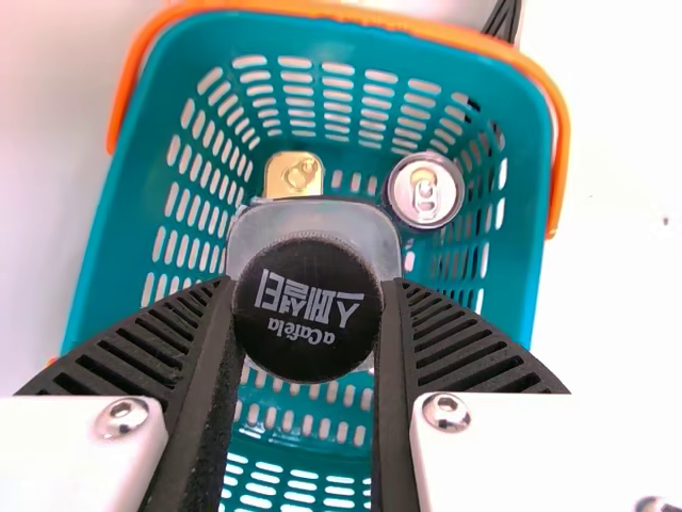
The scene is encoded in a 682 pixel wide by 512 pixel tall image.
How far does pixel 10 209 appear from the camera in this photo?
1.227ft

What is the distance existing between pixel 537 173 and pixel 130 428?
248mm

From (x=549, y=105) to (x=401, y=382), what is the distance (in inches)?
9.40

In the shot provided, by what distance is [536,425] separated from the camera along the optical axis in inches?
2.52

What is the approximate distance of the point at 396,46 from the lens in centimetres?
28.5

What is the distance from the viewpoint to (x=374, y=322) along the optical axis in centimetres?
10.8

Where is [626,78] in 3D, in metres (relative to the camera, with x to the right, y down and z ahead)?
(0.221, -0.132, 0.319)

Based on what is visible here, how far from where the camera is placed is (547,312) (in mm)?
298

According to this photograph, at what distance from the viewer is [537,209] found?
0.240 m

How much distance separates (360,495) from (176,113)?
1.133 ft

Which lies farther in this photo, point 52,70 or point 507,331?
point 52,70

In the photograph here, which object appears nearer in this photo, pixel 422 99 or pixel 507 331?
pixel 507 331

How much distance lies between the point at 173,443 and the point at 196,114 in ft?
0.949

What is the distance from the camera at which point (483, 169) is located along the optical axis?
32.3 cm

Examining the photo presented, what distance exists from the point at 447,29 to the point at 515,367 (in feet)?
0.834

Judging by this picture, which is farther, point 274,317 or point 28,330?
point 28,330

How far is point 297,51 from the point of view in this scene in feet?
1.006

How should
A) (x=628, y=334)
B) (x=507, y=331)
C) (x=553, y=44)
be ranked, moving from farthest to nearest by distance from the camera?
(x=553, y=44), (x=628, y=334), (x=507, y=331)

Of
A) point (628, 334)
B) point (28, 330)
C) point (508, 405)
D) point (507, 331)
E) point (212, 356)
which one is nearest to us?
point (508, 405)

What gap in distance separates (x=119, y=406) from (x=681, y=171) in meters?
0.391

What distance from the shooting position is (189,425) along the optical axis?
73mm

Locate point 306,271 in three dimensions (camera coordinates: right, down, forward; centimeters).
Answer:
(-0.9, 0.6, 10.6)

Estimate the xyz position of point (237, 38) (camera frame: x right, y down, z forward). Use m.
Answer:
(-0.073, -0.148, 0.290)
